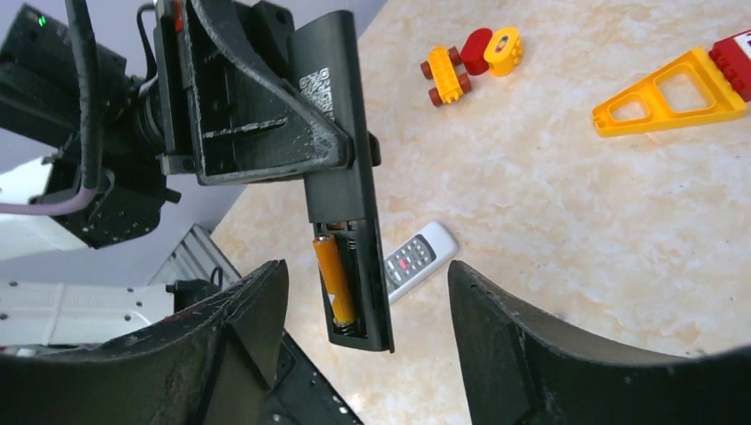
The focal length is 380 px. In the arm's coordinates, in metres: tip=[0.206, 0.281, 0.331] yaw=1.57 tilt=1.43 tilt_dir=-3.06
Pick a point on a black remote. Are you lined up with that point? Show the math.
Black remote: at (337, 107)
Going straight down, the gripper lands at: (393, 287)
Error right in the image: about 0.000 m
Error up in the image: about 0.065 m
Image right, in the arm's axes = (cos(yaw), sin(yaw)) = (cos(1.57), sin(1.57)) = (0.001, 1.000)
Image up, in the arm's axes = (-sin(yaw), cos(yaw)) = (-1.000, 0.001)
Move = error right * image right + error up * image up = 0.000 * (0.001, 1.000) + 0.065 * (-1.000, 0.001) = (-0.065, 0.000) m
Goal = tip + move = (0.206, 0.281) + (-0.065, 0.000) = (0.141, 0.281) m
Length of the move = sqrt((-0.065)^2 + 0.000^2) = 0.065 m
Lined up (within 0.02 m)? 0.065 >= 0.02, so no
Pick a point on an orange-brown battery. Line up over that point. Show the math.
Orange-brown battery: at (336, 282)
Going straight down, the gripper lands at: (393, 287)
Error right in the image: about -0.023 m
Error up in the image: about 0.003 m
Image right, in the arm's axes = (cos(yaw), sin(yaw)) = (cos(1.57), sin(1.57)) = (0.001, 1.000)
Image up, in the arm's axes = (-sin(yaw), cos(yaw)) = (-1.000, 0.001)
Move = error right * image right + error up * image up = -0.023 * (0.001, 1.000) + 0.003 * (-1.000, 0.001) = (-0.003, -0.023) m
Goal = tip + move = (0.206, 0.281) + (-0.003, -0.023) = (0.203, 0.258) m
Length of the move = sqrt((-0.003)^2 + (-0.023)^2) = 0.023 m
Lined up already (within 0.02 m)? 0.023 >= 0.02, so no
